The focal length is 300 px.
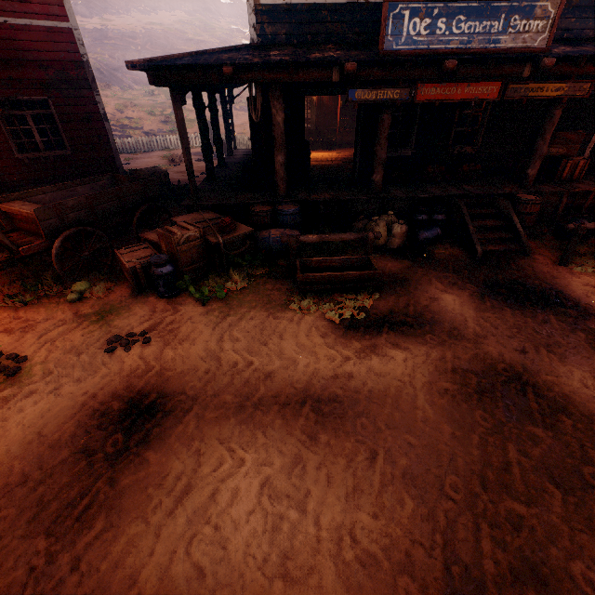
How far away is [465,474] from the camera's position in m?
2.96

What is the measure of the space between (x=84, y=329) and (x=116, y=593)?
386 cm

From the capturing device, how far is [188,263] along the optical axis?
598 centimetres

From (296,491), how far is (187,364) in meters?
2.30

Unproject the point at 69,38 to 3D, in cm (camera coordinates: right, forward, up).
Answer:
(-654, 852, 742)

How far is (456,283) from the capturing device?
5.98 meters

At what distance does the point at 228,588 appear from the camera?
7.55 feet

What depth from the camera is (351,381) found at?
3932 millimetres

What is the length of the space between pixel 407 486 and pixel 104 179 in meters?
9.05

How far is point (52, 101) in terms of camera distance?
351 inches

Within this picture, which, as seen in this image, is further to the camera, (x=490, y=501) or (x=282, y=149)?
(x=282, y=149)

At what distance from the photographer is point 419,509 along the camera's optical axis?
2703 mm

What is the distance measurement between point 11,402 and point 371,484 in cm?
446

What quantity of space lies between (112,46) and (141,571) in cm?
5245

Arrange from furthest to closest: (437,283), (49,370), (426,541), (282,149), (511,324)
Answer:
(282,149), (437,283), (511,324), (49,370), (426,541)

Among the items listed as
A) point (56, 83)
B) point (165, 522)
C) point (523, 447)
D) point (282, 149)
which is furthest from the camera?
point (56, 83)

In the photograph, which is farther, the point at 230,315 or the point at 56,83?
the point at 56,83

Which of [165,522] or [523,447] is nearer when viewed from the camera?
[165,522]

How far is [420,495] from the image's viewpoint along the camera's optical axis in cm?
280

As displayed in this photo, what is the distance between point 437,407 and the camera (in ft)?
11.8

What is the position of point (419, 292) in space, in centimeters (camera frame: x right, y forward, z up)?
(235, 572, 10)

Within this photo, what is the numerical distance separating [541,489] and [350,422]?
6.07ft

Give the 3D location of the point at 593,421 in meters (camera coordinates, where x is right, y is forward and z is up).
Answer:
(3.39, 3.40, -1.42)
